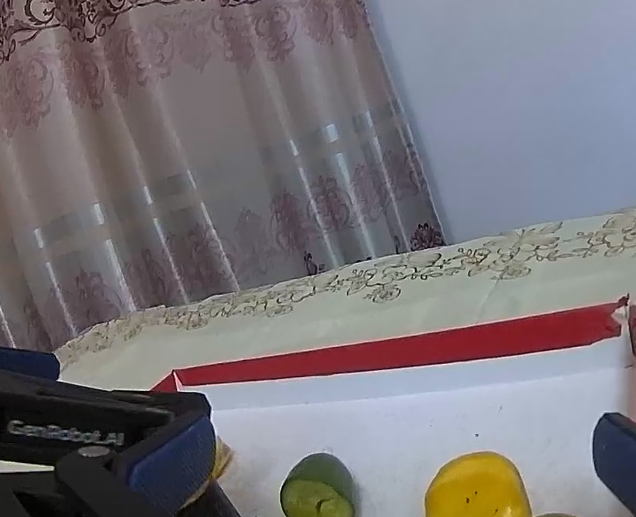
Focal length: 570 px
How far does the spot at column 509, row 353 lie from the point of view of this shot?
28.4 centimeters.
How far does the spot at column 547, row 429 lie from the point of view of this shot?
23.8 centimeters.
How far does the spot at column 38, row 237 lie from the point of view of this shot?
99.1 centimeters.
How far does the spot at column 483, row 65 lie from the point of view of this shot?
112.9 centimeters.
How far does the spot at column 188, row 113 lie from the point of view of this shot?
107.6 centimeters.
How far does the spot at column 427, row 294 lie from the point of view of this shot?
48.3 centimeters.
